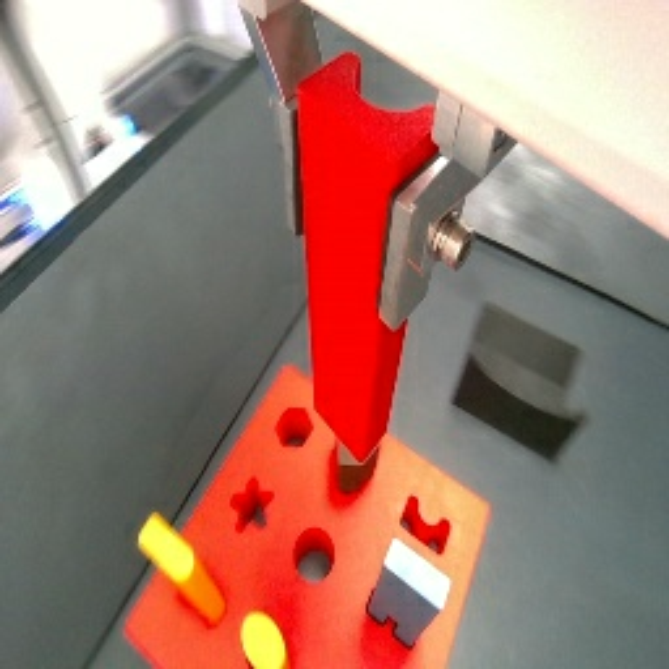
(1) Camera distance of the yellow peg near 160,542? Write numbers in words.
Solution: twenty-six centimetres
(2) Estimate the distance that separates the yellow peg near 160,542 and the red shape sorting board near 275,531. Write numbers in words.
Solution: twelve centimetres
